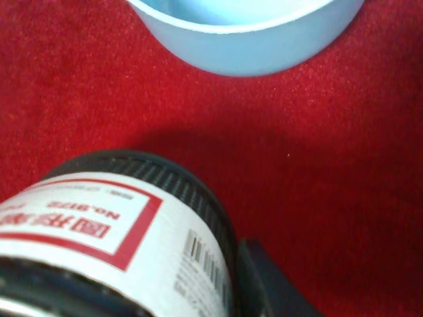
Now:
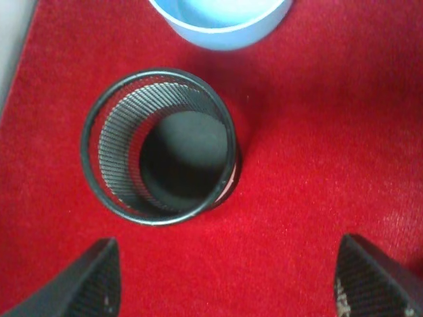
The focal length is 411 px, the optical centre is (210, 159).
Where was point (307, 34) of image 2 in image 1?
[391, 49]
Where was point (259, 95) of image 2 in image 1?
[309, 152]
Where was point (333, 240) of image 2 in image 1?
out of view
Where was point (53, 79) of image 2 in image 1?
out of view
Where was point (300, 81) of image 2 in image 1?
[382, 128]
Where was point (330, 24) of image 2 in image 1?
out of view
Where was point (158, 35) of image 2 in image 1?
[139, 55]
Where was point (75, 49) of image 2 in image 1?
[8, 79]
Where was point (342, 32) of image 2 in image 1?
out of view
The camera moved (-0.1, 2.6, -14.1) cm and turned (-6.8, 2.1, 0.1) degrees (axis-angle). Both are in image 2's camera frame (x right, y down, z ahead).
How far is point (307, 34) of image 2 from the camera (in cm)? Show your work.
Match in image 1: (391, 49)
Lens distortion: small
With the camera's turn undone = (391, 49) rotated by (6.8, -2.1, -0.1) degrees = (380, -3)
Disparity in x = 380 - 307 = 73 px
Pixels from centre = 380 - 210 = 170 px
Depth = (focal length · move right - pixels from centre · move ahead) / disparity = (411 · (-0.1) - 170 · (-14.1)) / 73 = (-41.1 - (-2397)) / 73 = 2355.9 / 73 = 32.3 cm
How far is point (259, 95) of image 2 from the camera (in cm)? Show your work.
Match in image 1: (309, 152)
Lens distortion: small
With the camera's turn undone = (309, 152) rotated by (6.8, -2.1, -0.1) degrees = (294, 103)
Disparity in x = 294 - 259 = 35 px
Pixels from centre = 294 - 210 = 84 px
Depth = (focal length · move right - pixels from centre · move ahead) / disparity = (411 · (-0.1) - 84 · (-14.1)) / 35 = (-41.1 - (-1184.4)) / 35 = 1143.3 / 35 = 32.7 cm
